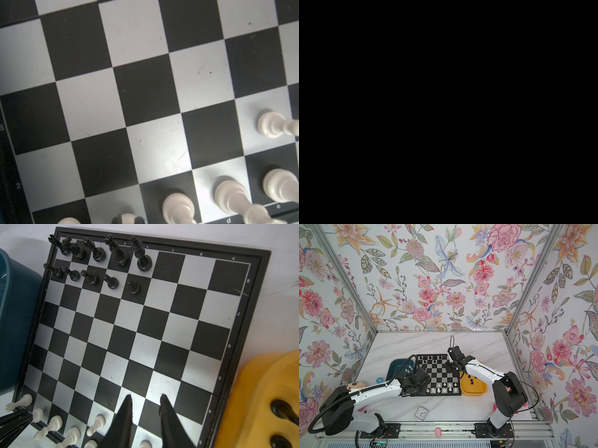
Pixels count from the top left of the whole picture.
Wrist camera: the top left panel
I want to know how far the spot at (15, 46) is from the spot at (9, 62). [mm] 10 mm
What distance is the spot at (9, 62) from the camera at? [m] 0.103 m
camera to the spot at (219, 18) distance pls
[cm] 12.3 cm
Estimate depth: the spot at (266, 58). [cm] 12.8 cm
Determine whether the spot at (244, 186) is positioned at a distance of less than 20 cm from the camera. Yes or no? yes
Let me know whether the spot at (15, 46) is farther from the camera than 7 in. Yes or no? no
